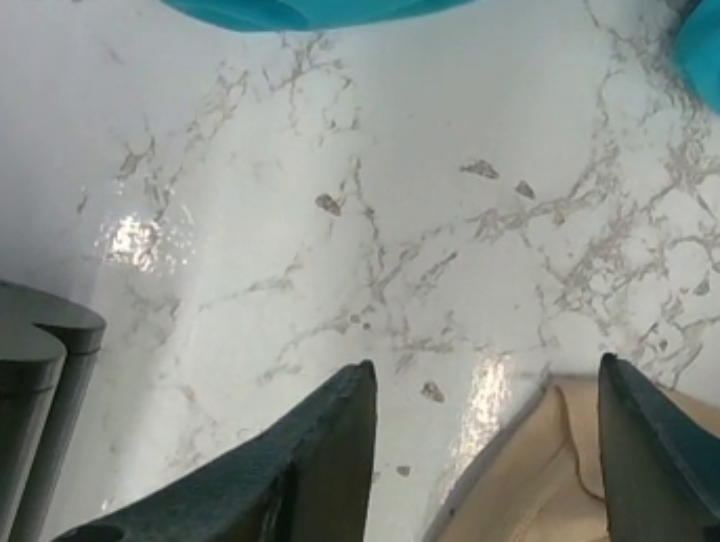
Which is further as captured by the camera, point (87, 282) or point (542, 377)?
point (542, 377)

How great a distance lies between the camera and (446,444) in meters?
0.34

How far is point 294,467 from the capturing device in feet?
0.32

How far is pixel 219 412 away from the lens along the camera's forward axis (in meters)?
0.32

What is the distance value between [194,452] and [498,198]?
15.4cm

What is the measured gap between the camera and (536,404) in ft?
1.11

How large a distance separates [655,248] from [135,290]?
0.21m

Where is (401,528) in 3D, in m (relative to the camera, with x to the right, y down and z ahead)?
(0.017, 0.105, 0.335)

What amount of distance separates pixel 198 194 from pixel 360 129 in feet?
0.21

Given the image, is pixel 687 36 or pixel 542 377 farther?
pixel 542 377

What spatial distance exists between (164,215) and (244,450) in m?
0.22

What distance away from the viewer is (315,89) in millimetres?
320

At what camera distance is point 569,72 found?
1.085 ft

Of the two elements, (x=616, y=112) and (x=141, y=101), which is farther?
(x=616, y=112)

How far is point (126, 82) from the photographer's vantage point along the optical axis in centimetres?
31.3

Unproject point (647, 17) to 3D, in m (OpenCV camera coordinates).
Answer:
(0.121, -0.107, 0.332)

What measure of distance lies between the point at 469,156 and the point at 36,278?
166mm

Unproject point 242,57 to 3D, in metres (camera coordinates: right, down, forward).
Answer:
(-0.043, -0.079, 0.316)

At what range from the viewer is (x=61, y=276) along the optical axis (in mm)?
314

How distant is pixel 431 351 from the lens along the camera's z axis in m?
0.33

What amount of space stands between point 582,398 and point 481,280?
64 millimetres
